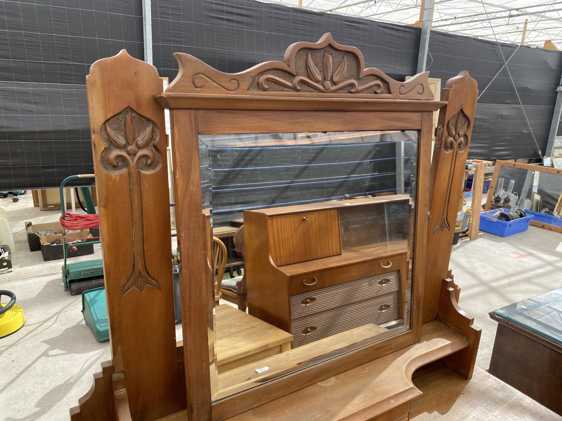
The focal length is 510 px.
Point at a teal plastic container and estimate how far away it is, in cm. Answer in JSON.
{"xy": [96, 313], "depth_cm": 227.4}
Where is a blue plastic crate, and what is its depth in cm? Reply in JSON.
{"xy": [503, 224], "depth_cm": 405.4}
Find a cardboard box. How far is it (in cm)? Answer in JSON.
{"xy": [58, 246], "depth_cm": 328.0}
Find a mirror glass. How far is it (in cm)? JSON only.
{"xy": [305, 247], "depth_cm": 120.5}
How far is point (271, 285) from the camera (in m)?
1.183
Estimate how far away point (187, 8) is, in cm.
290.7
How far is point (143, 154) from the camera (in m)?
0.997
